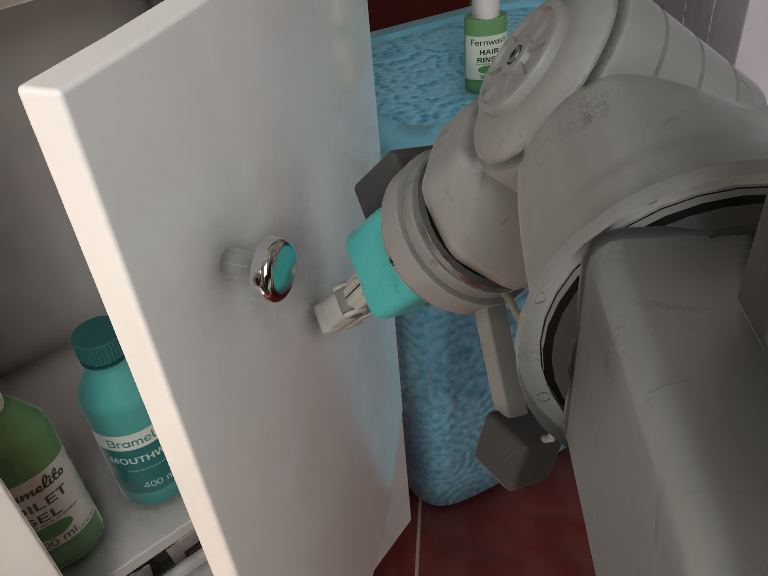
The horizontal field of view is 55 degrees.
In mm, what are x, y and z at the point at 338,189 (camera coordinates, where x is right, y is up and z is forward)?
(-26, 56, 419)

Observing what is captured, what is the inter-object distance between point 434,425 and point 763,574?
2.488 ft

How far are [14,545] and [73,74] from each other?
343 mm

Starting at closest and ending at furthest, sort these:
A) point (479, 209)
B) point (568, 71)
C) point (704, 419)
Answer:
point (704, 419), point (568, 71), point (479, 209)

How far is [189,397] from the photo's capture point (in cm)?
28.2

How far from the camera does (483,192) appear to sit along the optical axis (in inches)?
9.60

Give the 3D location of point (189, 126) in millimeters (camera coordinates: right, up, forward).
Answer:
(-68, 56, 255)

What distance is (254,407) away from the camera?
33.6cm

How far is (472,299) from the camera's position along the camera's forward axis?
28.3cm

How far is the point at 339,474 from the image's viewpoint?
0.473m

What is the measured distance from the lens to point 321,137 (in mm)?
380

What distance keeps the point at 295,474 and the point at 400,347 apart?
386mm

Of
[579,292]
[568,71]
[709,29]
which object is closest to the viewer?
[579,292]

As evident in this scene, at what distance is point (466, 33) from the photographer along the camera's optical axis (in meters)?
0.634

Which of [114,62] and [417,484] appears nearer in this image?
[114,62]

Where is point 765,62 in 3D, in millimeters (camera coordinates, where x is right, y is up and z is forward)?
(382, 226, 734)

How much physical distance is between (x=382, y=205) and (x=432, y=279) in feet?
0.124

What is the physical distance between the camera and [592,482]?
0.140 meters

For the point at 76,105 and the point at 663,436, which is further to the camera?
the point at 76,105

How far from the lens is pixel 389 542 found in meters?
0.823

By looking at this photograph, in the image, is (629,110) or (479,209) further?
(479,209)

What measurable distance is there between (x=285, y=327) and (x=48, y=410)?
51.5 centimetres

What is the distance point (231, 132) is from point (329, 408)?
205mm
